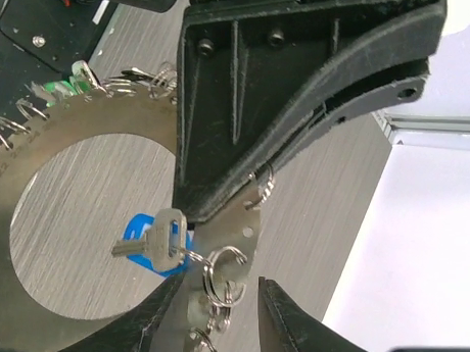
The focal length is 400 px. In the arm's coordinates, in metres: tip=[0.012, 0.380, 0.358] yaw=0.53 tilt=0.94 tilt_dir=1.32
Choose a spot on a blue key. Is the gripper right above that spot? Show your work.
Blue key: at (141, 222)
Where the gripper would land: (212, 278)
Error right in the image ≈ -0.005 m
Error up in the image ≈ 0.016 m
Image right, in the arm's axes = (cos(yaw), sin(yaw)) = (cos(0.53), sin(0.53)) = (0.863, 0.506)
Image up, in the arm's axes = (-sin(yaw), cos(yaw)) = (-0.506, 0.863)
Move = error right × image right + error up × image up = -0.005 × (0.863, 0.506) + 0.016 × (-0.506, 0.863) = (-0.012, 0.011) m
Target = tip + move = (0.012, 0.380) + (-0.012, 0.011) = (0.000, 0.391) m
Distance to move = √((-0.012)² + 0.011²) = 0.016 m
Lined up (within 0.02 m)? 0.016 < 0.02, so yes
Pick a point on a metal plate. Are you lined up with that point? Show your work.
Metal plate: at (30, 330)
Where the gripper would land: (212, 278)
Error right in the image ≈ -0.047 m
Error up in the image ≈ -0.031 m
Image right, in the arm's axes = (cos(yaw), sin(yaw)) = (cos(0.53), sin(0.53)) = (0.863, 0.506)
Image up, in the arm's axes = (-sin(yaw), cos(yaw)) = (-0.506, 0.863)
Move = error right × image right + error up × image up = -0.047 × (0.863, 0.506) + (-0.031) × (-0.506, 0.863) = (-0.025, -0.051) m
Target = tip + move = (0.012, 0.380) + (-0.025, -0.051) = (-0.013, 0.329) m
Distance to move = √((-0.025)² + (-0.051)²) = 0.057 m
Lined up (within 0.02 m)? 0.057 ≥ 0.02, so no
